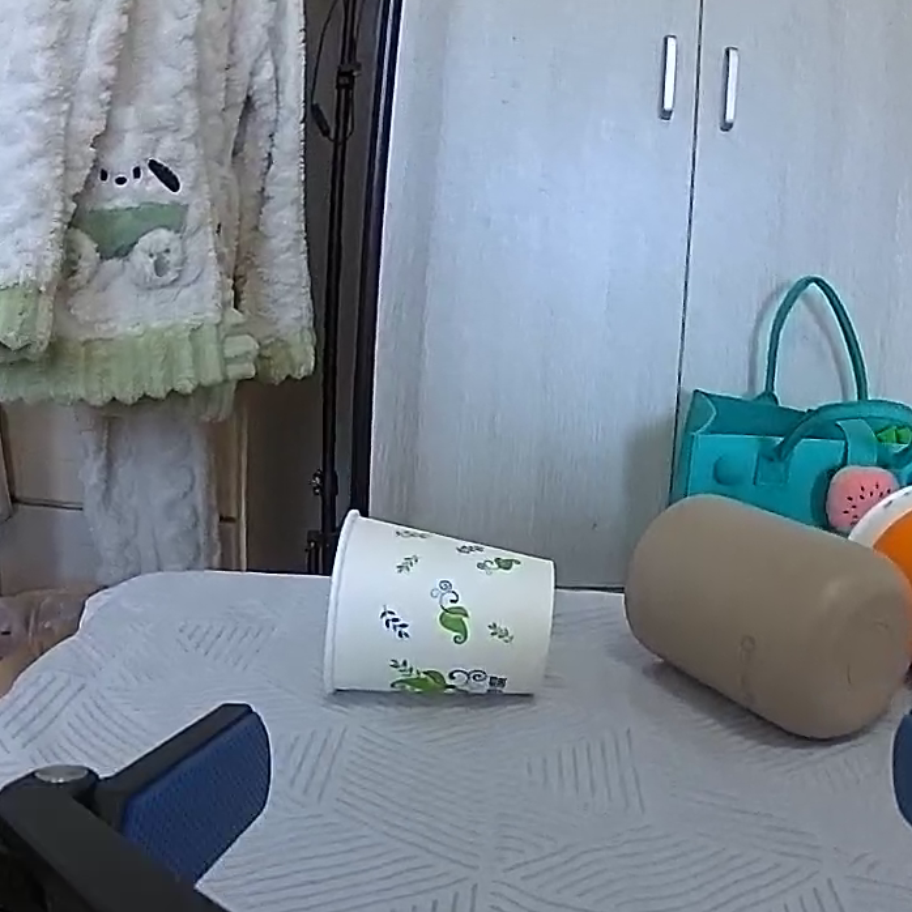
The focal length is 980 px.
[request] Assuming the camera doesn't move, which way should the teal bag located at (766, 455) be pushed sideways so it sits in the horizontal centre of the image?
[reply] Left
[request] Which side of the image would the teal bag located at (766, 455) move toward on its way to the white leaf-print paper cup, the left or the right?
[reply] Left
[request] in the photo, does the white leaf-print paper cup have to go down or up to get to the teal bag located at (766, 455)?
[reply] Up
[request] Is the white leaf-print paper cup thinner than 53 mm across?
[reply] No
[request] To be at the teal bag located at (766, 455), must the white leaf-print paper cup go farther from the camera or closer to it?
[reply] Farther
